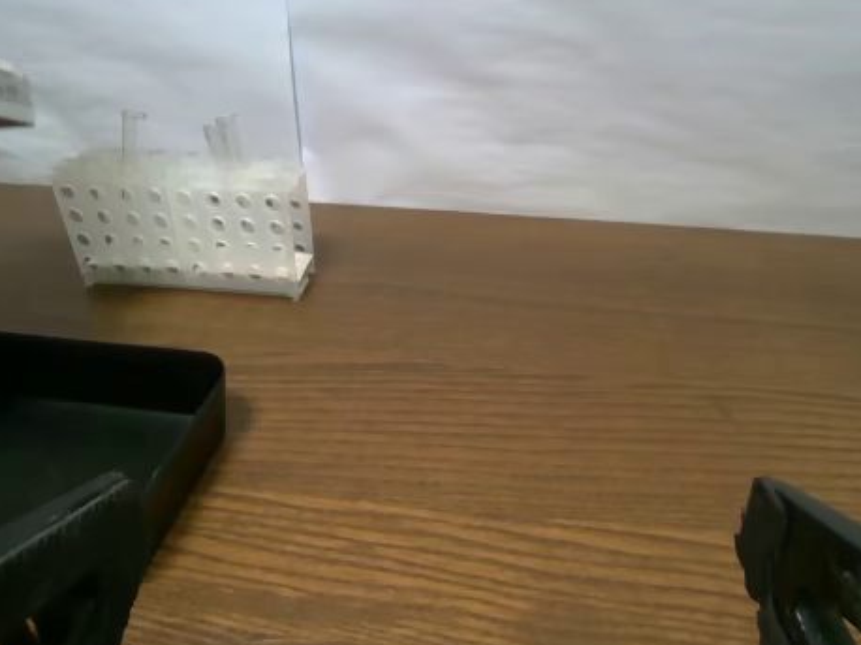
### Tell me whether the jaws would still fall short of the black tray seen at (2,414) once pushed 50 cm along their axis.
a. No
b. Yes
a. No

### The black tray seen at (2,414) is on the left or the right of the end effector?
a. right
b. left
b. left

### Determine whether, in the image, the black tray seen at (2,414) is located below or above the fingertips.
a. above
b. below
a. above

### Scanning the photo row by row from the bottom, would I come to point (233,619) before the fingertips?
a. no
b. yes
b. yes

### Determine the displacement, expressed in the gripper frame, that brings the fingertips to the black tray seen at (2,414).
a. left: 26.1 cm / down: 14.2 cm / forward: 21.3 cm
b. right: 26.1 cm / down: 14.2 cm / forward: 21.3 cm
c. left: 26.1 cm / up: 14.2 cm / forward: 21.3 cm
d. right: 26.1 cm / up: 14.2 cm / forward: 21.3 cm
a. left: 26.1 cm / down: 14.2 cm / forward: 21.3 cm

